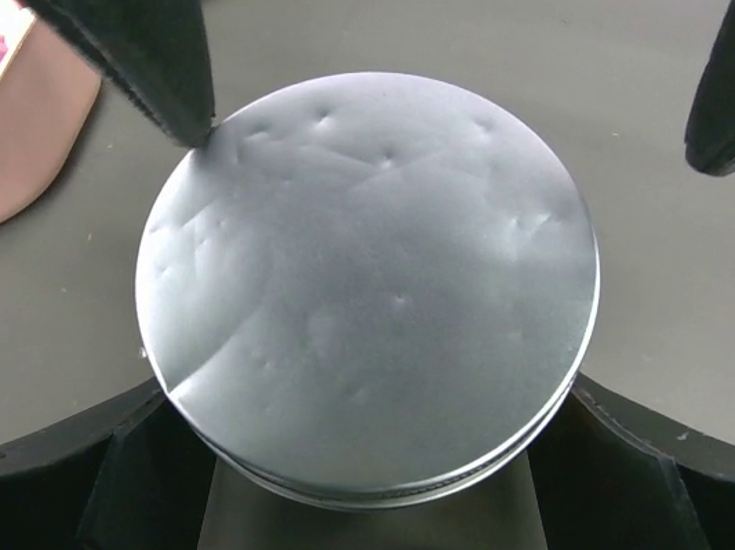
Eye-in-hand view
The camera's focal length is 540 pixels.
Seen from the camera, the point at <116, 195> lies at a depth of 18cm.
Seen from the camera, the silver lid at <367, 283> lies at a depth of 9cm.
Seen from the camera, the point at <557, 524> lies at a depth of 10cm.
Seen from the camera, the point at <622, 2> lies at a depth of 21cm.
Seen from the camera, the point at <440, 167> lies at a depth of 10cm.
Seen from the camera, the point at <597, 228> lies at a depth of 17cm.
